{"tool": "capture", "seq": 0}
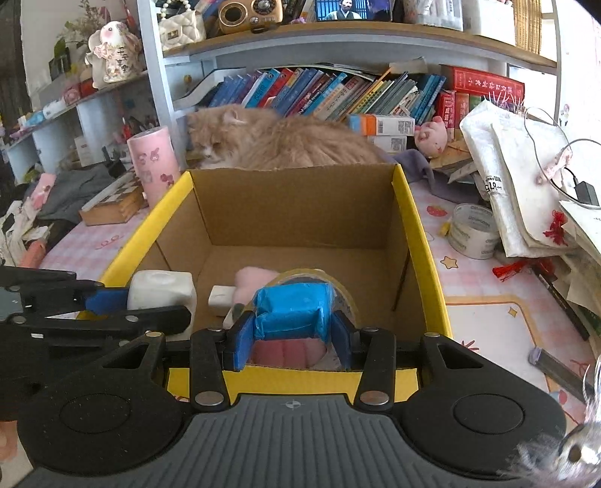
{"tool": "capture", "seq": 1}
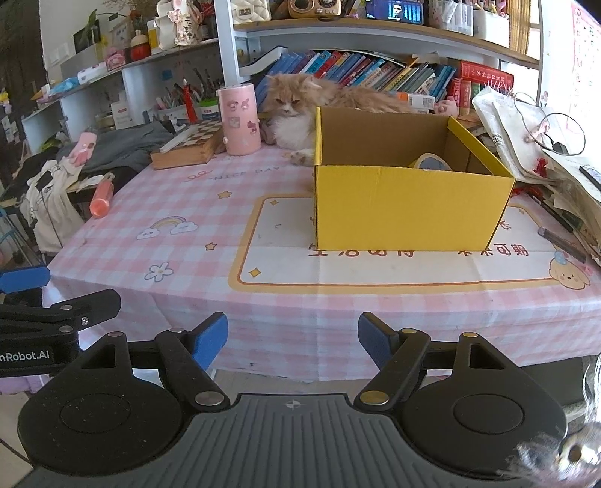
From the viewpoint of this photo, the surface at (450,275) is 29.4 centimetres away.
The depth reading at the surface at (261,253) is 34.7 centimetres.
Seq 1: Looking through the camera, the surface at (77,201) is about 60.5 centimetres away.
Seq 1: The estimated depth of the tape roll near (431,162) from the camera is 31.3 centimetres.
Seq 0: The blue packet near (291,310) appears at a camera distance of 13.2 centimetres.
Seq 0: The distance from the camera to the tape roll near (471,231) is 31.7 centimetres.
